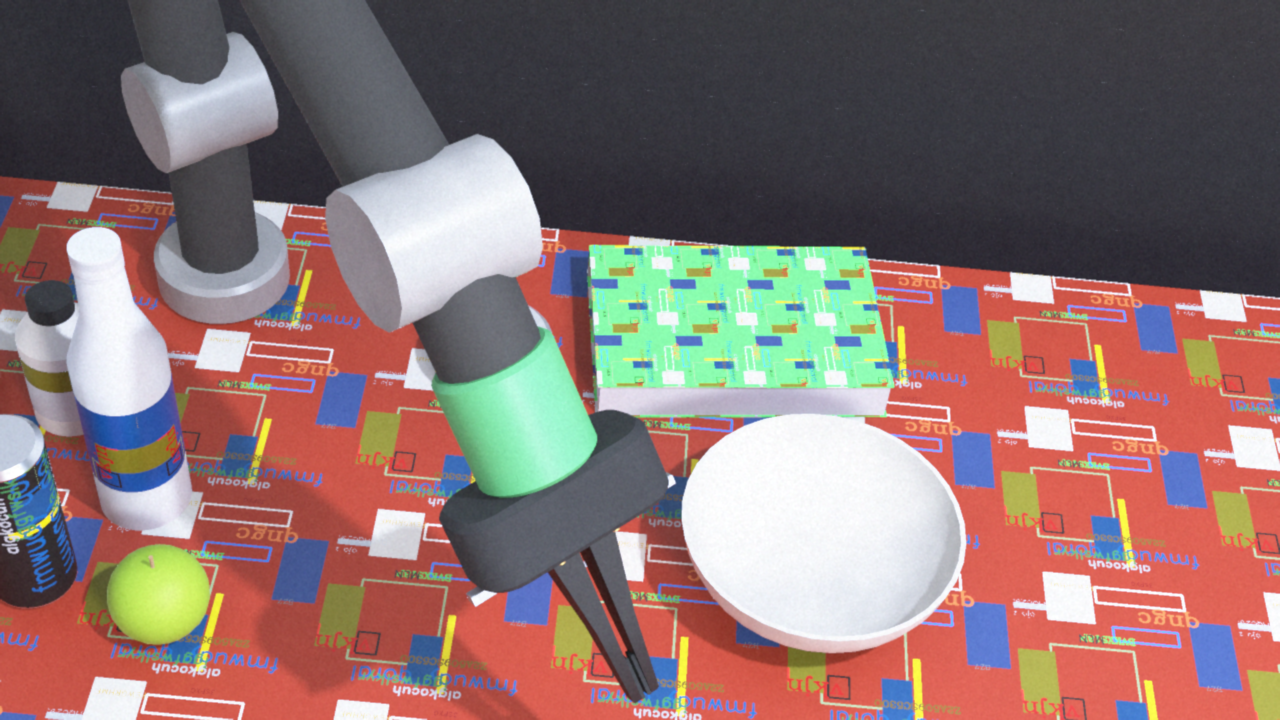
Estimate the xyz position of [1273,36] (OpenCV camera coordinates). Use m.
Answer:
(0.518, -0.264, 1.472)

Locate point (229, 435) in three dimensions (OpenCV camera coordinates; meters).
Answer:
(-0.285, 0.052, 1.251)

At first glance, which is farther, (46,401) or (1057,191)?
(1057,191)

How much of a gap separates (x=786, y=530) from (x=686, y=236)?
512mm

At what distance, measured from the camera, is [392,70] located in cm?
89.7

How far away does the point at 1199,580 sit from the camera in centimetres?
122.2

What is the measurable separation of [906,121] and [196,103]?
0.643 m

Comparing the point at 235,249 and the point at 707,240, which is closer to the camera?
the point at 235,249

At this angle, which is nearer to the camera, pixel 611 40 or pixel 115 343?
pixel 115 343

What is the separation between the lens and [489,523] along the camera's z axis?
0.898m

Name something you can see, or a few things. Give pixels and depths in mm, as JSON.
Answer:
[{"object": "bowl", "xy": [822, 532], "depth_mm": 1223}, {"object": "bottle", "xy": [124, 392], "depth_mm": 1093}]

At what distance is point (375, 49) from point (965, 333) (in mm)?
618

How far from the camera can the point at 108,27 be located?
5.063ft

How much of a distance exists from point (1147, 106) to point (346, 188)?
0.894m

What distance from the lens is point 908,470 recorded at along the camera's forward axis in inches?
47.61

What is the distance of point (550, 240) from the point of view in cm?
140.7

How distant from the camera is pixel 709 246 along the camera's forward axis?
1367 millimetres

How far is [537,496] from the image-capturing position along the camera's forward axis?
2.973 ft
